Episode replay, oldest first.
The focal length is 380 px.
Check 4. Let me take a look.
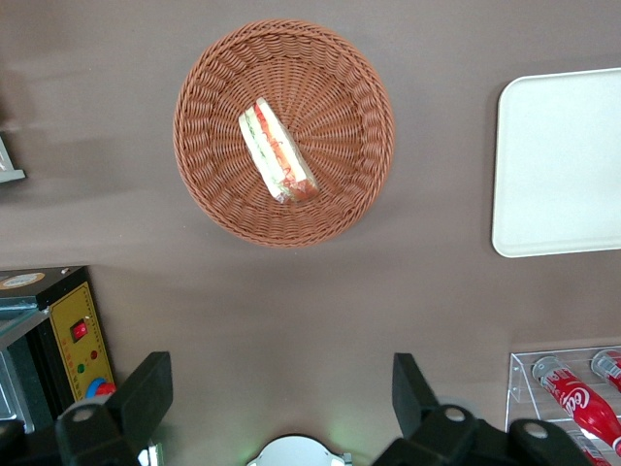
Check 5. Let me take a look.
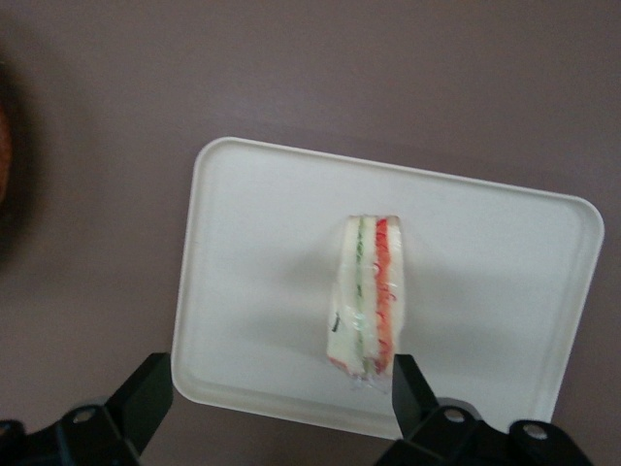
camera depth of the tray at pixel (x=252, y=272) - 37 centimeters
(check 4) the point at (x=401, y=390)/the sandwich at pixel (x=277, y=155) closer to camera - The point at (x=401, y=390)
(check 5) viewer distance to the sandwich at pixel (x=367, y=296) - 32 centimeters
